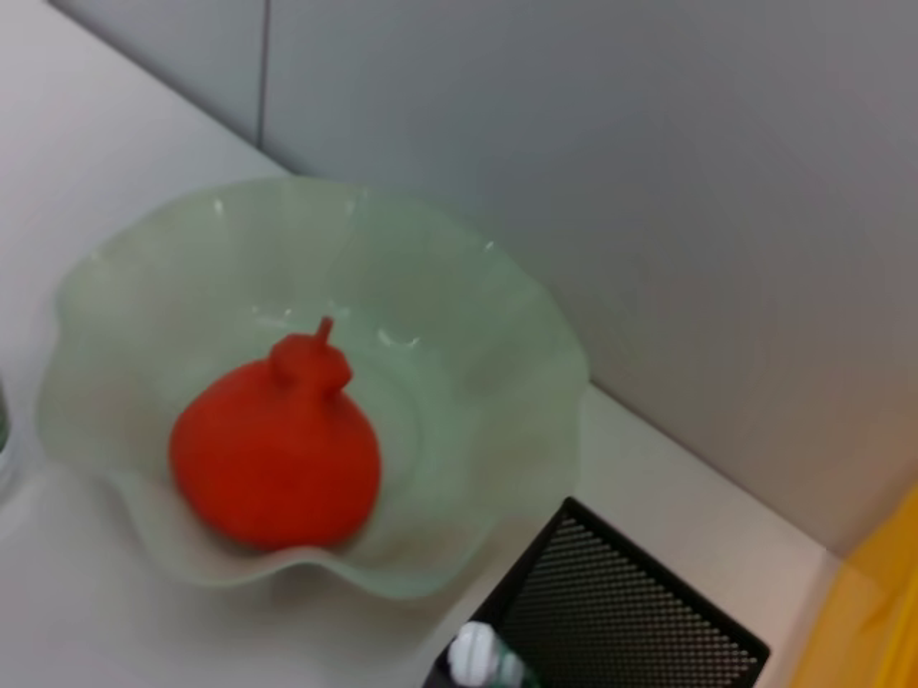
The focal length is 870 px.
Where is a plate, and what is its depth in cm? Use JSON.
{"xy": [474, 387], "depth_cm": 41.9}
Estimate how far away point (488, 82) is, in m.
0.404
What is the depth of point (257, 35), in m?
0.478
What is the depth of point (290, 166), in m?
0.521
